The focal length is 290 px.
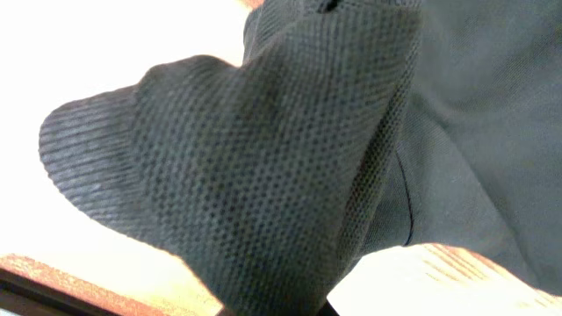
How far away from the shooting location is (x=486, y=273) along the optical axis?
23.8 centimetres

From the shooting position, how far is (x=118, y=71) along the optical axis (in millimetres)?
162

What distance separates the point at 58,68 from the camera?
0.159 metres

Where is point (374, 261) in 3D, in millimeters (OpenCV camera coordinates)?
(73, 81, 224)

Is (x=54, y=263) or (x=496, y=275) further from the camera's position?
(x=496, y=275)

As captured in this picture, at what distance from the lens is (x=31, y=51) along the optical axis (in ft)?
0.508

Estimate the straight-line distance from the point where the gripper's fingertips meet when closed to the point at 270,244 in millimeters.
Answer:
34

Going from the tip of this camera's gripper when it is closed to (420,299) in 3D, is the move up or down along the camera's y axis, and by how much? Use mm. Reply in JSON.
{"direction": "down", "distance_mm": 87}

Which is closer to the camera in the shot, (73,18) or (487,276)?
(73,18)

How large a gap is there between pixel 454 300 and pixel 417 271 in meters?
0.053

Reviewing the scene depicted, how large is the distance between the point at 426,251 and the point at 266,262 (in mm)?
204

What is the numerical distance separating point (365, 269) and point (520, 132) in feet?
0.495

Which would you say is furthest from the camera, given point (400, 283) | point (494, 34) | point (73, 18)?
point (400, 283)

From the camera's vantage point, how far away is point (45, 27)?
0.151 meters

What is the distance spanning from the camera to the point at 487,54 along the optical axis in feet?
0.584

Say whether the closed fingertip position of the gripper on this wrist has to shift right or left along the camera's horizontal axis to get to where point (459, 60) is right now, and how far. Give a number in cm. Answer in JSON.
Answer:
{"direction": "right", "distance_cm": 11.3}

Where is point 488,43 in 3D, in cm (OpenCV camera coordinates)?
(12.8, -7.2, 17.5)

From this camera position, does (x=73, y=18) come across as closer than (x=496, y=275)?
Yes

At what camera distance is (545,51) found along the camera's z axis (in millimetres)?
176

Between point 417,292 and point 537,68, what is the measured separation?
0.188m

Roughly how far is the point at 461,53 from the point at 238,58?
0.138 meters

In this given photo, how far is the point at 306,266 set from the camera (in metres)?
0.067

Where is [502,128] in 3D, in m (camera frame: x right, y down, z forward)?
(0.158, -0.022, 0.201)

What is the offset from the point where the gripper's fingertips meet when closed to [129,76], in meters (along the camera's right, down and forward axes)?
(-0.087, -0.081, 0.068)

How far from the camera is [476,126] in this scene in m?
0.200

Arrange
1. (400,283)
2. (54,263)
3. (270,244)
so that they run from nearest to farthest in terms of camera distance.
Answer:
(270,244)
(54,263)
(400,283)
